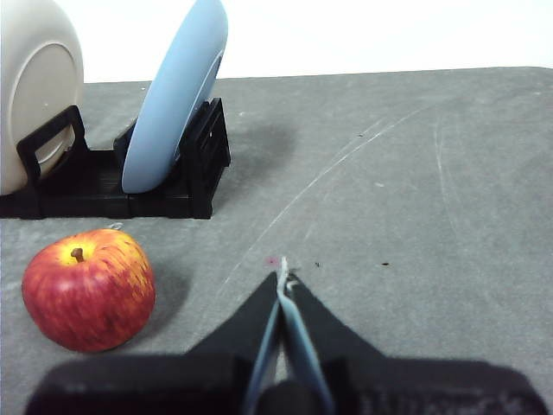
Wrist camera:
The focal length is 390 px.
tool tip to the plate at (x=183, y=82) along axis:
0.189 m.
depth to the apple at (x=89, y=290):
0.219 m.
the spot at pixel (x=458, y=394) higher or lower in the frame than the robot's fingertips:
Lower.
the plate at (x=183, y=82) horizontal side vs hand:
Left.
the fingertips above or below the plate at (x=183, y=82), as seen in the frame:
Below.
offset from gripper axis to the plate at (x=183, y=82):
Left by 0.074 m / up by 0.053 m.
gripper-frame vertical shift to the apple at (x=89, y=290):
Down by 0.051 m.
